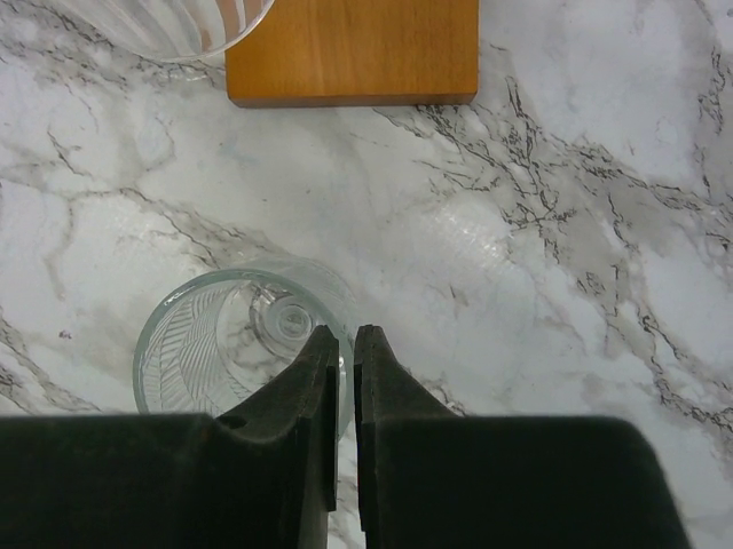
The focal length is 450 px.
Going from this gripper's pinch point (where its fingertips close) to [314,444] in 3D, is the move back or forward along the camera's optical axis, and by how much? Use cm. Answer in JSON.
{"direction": "back", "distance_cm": 8.0}

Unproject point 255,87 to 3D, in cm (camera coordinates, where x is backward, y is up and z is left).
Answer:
(-21.4, 9.1, 5.4)

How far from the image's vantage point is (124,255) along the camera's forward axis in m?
0.245

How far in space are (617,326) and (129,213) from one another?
0.271 m

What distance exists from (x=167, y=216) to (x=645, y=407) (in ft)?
0.924

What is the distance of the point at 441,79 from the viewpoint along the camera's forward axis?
0.210 m

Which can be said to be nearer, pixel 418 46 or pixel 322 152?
pixel 418 46

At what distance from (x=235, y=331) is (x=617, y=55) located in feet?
0.803

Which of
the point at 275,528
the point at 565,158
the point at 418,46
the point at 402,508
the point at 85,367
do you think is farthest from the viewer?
the point at 85,367

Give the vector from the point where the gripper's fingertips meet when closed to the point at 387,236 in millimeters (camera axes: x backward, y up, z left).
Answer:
(-91, 41, -16)

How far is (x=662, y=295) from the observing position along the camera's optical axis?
0.239 meters

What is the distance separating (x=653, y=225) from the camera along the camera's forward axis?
0.770 ft

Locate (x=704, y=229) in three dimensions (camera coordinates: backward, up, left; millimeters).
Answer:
(-234, 25, -177)

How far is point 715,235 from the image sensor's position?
23.4 centimetres

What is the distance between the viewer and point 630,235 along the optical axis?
23.6cm

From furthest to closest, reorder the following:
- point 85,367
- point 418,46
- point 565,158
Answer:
point 85,367, point 565,158, point 418,46

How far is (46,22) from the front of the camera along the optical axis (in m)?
0.233

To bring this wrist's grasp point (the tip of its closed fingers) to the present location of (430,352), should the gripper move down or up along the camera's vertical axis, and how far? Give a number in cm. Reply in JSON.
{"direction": "down", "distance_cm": 2.2}

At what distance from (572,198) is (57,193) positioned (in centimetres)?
27.6

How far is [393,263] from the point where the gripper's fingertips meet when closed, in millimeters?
98

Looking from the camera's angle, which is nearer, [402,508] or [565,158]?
[402,508]

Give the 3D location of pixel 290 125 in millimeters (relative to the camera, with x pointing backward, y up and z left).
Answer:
(-235, 79, 41)

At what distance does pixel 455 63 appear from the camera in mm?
209

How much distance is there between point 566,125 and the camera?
0.230m

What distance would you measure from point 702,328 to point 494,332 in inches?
4.43

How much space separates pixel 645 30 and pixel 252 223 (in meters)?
0.224

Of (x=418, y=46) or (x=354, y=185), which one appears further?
(x=354, y=185)
